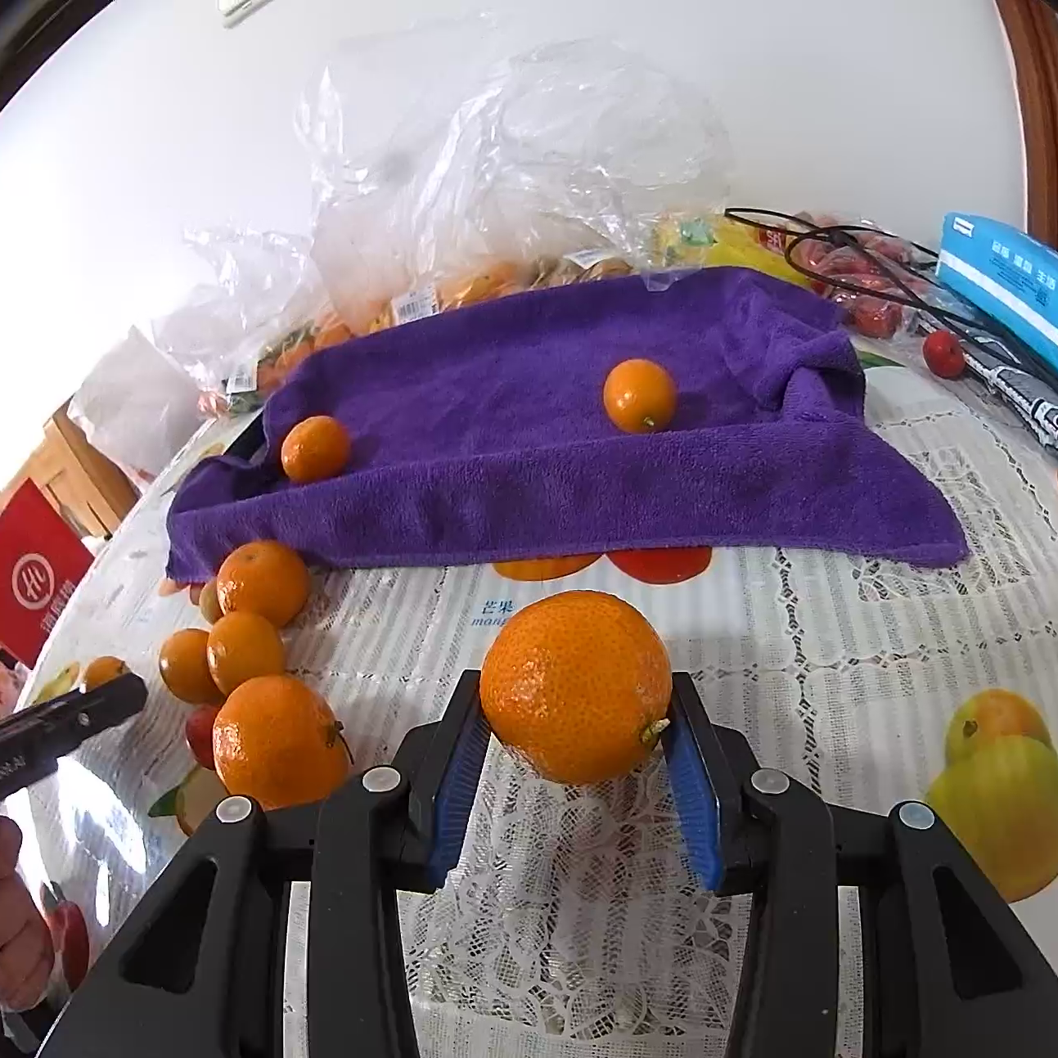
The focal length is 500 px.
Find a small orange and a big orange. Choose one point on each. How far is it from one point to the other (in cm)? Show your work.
Small orange: pixel (277, 744), depth ≈ 11.0 cm
Big orange: pixel (577, 670), depth ≈ 9.8 cm
Offset across the image ≈ 8.4 cm
Depth offset = 11.0 - 9.8 = 1.2 cm
Straight-line distance = sqrt(offset across the image^2 + depth offset^2) = sqrt(8.4^2 + 1.2^2) = 8.5 cm
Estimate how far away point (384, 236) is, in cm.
31.5
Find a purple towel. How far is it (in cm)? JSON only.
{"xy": [509, 389], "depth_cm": 27.6}
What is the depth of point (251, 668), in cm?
14.9
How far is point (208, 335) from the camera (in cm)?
33.7
